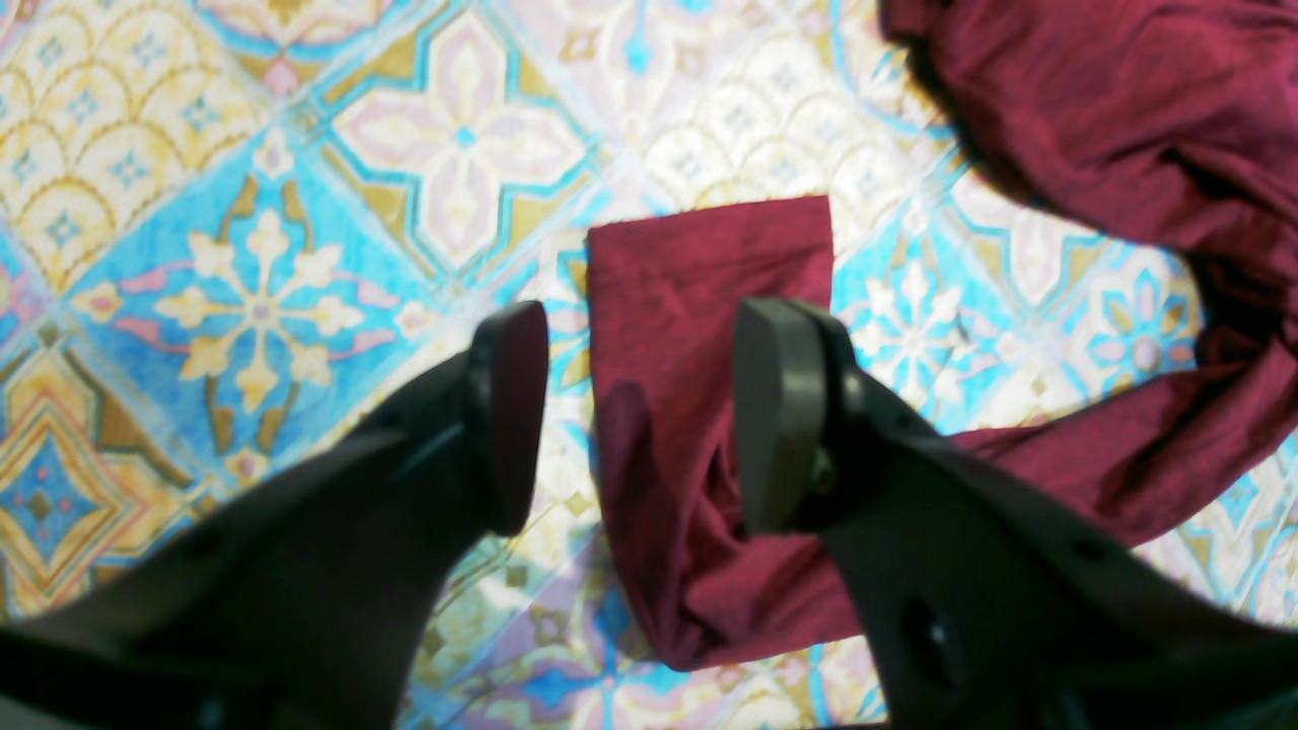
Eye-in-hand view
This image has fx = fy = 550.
Before the grasp: does the object at (713, 241) fit within a 0.98 cm grip aperture? Reply YES or NO.
NO
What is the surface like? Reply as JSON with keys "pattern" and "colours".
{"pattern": "decorative tile design with flowers and geometric shapes", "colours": ["white", "blue", "yellow"]}
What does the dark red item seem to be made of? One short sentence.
It seems to be made of soft fabric.
How much length does the object at (713, 241) have? [centimetres] No need to be exact. Leave out the unit.
10
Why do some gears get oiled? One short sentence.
Oil reduces friction and wear between the teeth.
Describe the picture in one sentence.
Two dark gripper fingers reach over a crumpled dark red garment or cloth lying on a colourful patterned surface.
